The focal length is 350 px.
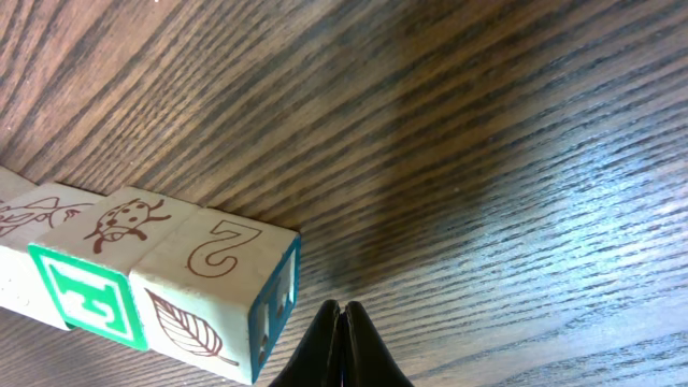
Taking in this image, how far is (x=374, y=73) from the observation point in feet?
0.24

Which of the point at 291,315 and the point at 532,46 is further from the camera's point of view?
the point at 291,315

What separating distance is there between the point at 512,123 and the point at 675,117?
0.03m

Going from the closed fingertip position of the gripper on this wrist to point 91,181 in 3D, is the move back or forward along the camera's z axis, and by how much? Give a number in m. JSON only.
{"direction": "forward", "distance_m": 0.018}

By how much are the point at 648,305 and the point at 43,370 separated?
291mm

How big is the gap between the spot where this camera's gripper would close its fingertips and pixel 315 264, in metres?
0.02

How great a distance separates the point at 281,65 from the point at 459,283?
7.0cm

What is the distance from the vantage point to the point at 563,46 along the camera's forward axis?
0.06 metres

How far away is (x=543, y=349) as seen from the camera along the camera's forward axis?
9.4cm

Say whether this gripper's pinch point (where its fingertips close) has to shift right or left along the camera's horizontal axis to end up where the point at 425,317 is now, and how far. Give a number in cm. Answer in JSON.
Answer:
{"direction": "right", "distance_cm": 2.5}

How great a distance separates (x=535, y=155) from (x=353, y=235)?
47mm

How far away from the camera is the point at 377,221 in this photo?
0.09 meters

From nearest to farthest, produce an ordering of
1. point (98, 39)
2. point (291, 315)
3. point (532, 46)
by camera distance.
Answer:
point (532, 46), point (98, 39), point (291, 315)

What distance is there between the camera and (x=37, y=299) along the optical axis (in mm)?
96

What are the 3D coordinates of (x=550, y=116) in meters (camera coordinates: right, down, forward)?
(0.040, -0.015, 0.067)

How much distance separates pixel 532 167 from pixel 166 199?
0.10m

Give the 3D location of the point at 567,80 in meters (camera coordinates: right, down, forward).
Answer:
(0.041, -0.020, 0.063)

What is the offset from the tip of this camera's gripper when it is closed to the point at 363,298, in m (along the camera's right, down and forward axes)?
(0.007, -0.003, 0.009)

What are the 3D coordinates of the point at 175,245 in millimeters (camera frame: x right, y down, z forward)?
(-42, 14, 88)

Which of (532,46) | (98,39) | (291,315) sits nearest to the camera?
(532,46)

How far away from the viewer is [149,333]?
0.285 feet

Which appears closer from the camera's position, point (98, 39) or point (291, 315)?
point (98, 39)

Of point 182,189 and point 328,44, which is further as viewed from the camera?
point 182,189

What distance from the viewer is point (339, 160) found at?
8.4cm

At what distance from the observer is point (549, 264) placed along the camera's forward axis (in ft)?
0.27

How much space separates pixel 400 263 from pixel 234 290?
4.3cm

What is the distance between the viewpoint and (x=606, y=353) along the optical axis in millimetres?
89
